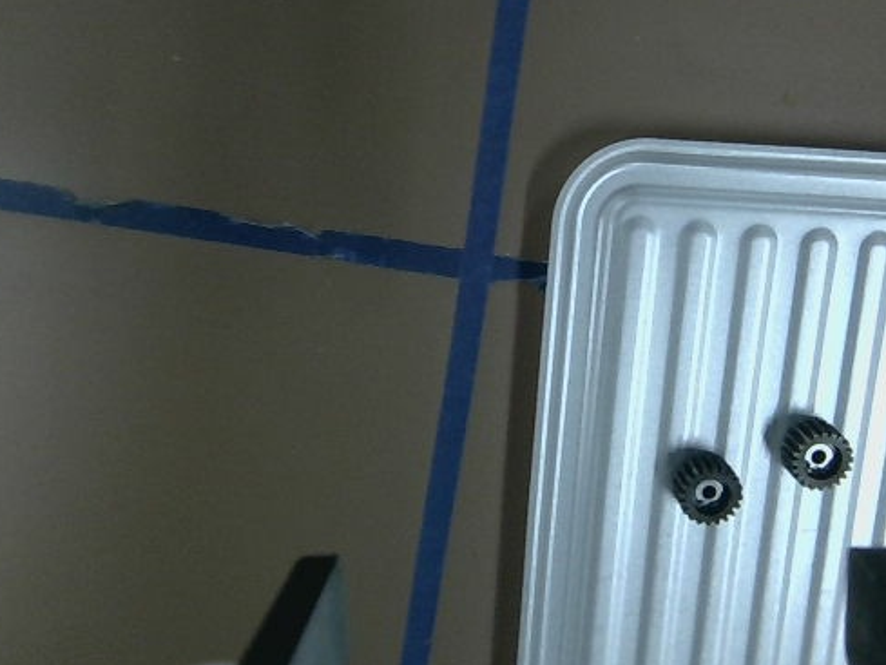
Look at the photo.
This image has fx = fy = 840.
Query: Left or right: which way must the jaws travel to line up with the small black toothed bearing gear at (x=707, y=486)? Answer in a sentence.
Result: In the photo, the small black toothed bearing gear at (x=707, y=486) is found to the right of the gripper.
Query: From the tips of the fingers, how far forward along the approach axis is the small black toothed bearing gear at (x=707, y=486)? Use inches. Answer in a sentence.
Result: The forward offset of the small black toothed bearing gear at (x=707, y=486) from the gripper's fingertips along the gripper's axis is 4.9 inches.
